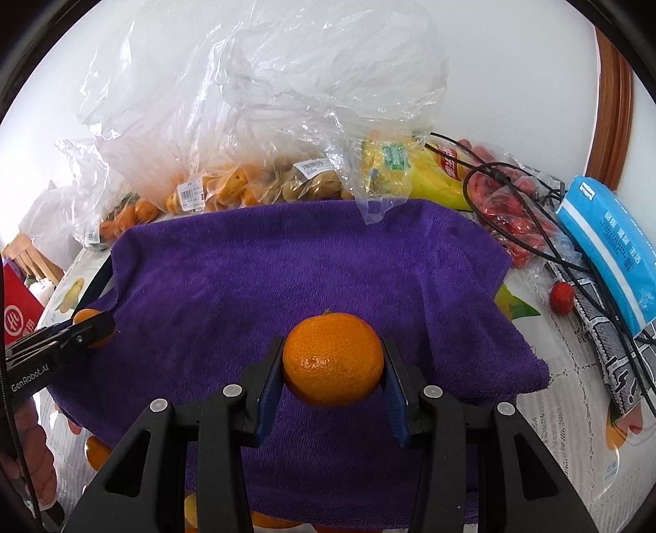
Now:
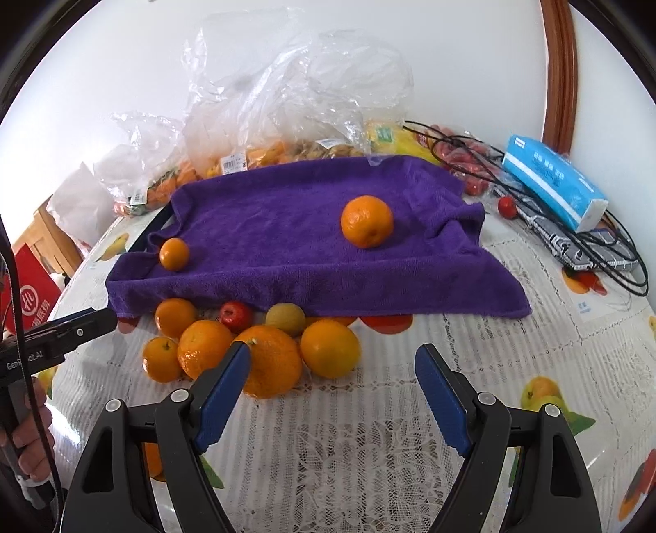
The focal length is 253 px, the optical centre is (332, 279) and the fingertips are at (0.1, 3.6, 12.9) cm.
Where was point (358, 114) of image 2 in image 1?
[341, 139]
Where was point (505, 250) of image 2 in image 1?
[550, 396]
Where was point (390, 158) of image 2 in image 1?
[400, 205]
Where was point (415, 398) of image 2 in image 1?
out of view
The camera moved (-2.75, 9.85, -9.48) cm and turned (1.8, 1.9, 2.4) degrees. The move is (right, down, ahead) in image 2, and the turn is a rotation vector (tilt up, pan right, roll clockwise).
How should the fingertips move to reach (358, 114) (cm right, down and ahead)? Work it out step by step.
Match in image 1: (341, 139)
Lens distortion: too large to triangulate
Depth by eye ≈ 21.9 cm
Right of the camera ≈ 2.6 cm
Down from the camera ≈ -16.9 cm
Offset = (right, down, depth) - fingertips = (2.6, -16.9, 21.9) - (0.1, 3.6, 12.9) = (2.5, -20.5, 9.0) cm
Between the fingers? no
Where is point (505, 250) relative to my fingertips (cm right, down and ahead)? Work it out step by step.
Match in image 1: (550, 396)
Lens distortion: too large to triangulate
Depth by eye ≈ 20.3 cm
Right of the camera ≈ 16.8 cm
Down from the camera ≈ -2.8 cm
Offset = (right, down, depth) - fingertips = (16.8, -2.8, 20.3) - (0.1, 3.6, 12.9) = (16.7, -6.4, 7.4) cm
Between the fingers? no
